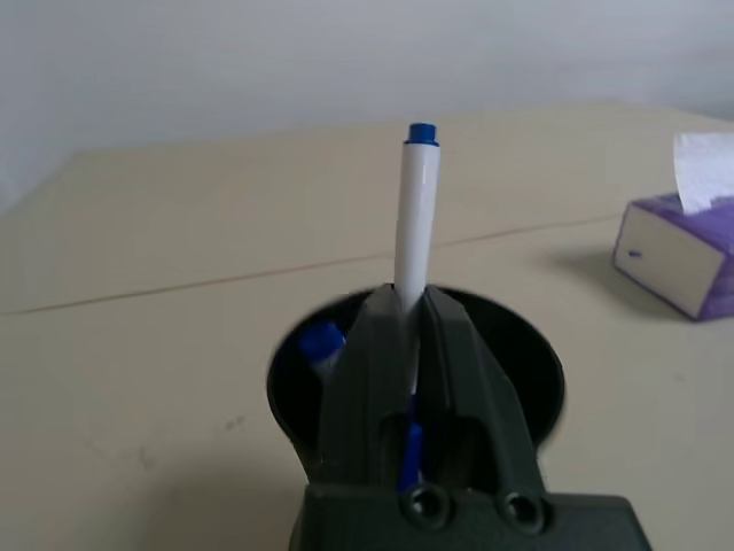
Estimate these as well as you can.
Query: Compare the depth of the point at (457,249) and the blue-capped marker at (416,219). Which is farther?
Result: The point at (457,249).
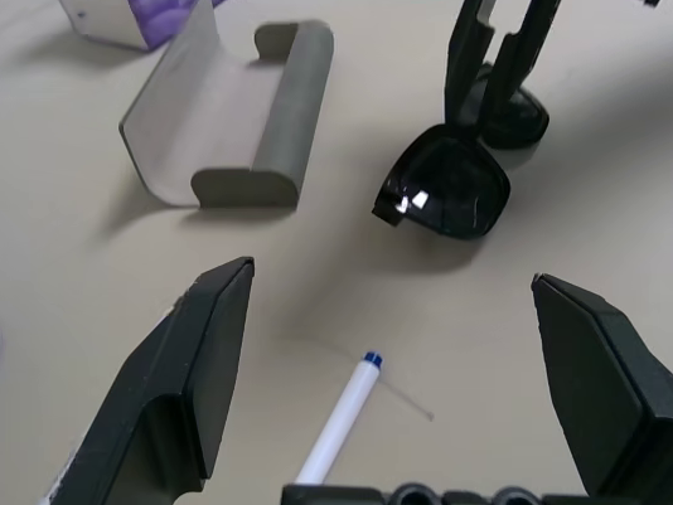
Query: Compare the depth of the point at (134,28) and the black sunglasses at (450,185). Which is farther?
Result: The point at (134,28).
